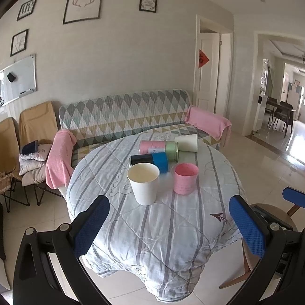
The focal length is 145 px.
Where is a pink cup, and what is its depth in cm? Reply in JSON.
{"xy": [185, 178], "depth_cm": 34.0}
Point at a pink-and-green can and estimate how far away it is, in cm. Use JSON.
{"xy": [160, 148], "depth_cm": 47.5}
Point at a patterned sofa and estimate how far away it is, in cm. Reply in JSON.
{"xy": [129, 113], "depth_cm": 145.8}
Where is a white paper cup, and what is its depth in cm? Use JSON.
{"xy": [144, 183], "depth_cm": 28.8}
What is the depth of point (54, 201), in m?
1.024
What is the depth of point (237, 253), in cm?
75.0
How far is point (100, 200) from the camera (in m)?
0.096
